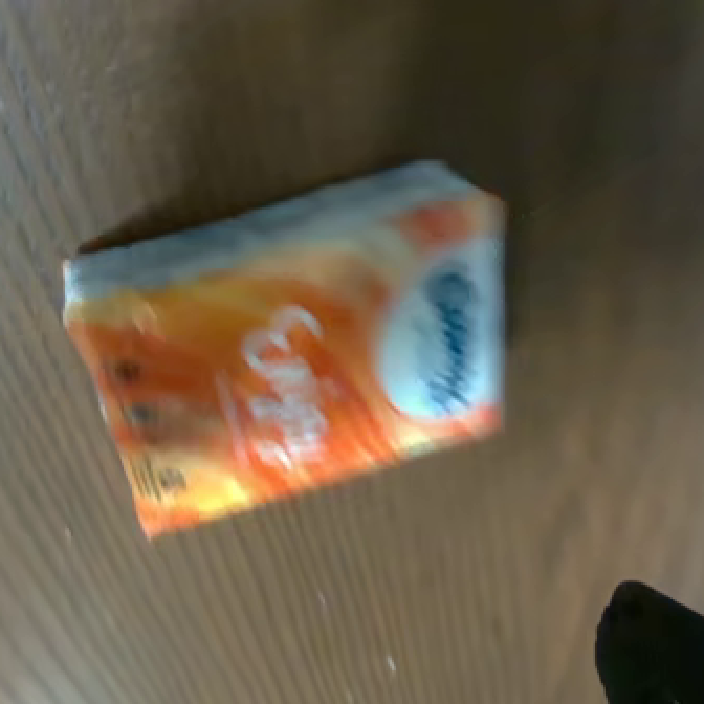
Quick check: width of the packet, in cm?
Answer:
6.8 cm
